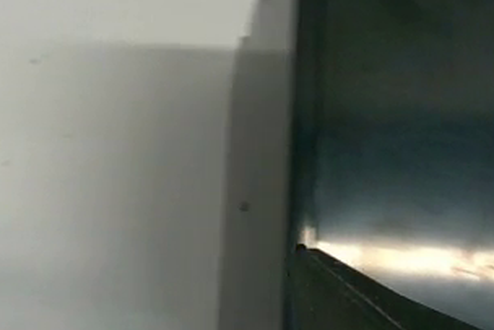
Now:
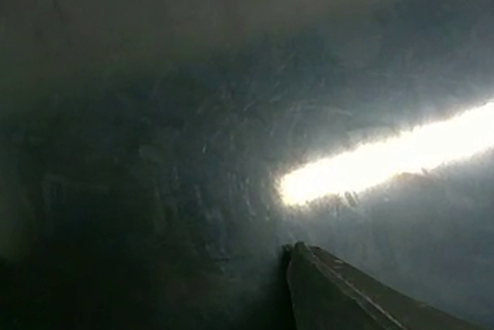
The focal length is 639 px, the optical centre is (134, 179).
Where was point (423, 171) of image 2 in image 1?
out of view
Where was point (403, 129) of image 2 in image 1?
out of view
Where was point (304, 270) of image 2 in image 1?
on the gripper
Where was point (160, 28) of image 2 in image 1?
out of view
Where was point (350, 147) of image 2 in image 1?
out of view
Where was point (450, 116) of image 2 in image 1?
out of view
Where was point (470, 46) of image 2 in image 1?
out of view
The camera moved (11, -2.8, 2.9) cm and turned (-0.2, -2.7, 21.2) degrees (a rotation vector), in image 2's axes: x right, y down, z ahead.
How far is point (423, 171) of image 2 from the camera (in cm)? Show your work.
In image 1: out of view, so can't triangulate
Depth ≈ 15.4 cm
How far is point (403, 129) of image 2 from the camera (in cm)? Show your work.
In image 1: out of view, so can't triangulate
Depth ≈ 15.6 cm
